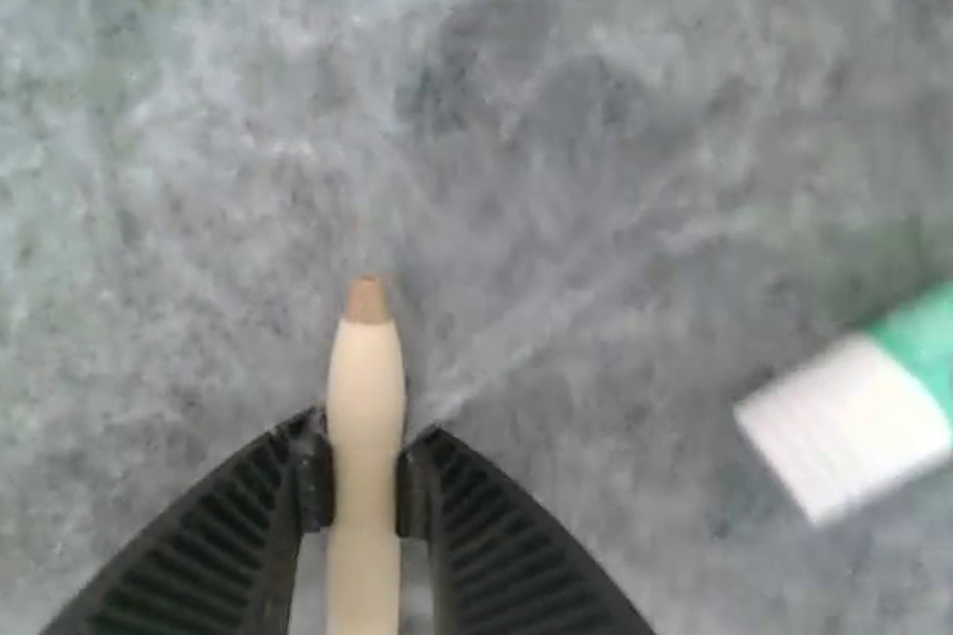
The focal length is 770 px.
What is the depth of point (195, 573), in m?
0.09
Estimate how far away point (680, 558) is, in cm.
13.6
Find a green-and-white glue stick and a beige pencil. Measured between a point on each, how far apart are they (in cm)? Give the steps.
Green-and-white glue stick: pixel (855, 424), depth ≈ 11.2 cm
Beige pencil: pixel (365, 391), depth ≈ 11.6 cm
Difference in the image plane ≈ 7.1 cm
Depth difference = 11.6 - 11.2 = 0.4 cm
Total distance = √(difference in the image plane² + depth difference²) = √(7.1² + 0.4²) = 7.1 cm
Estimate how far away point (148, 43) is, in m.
0.10
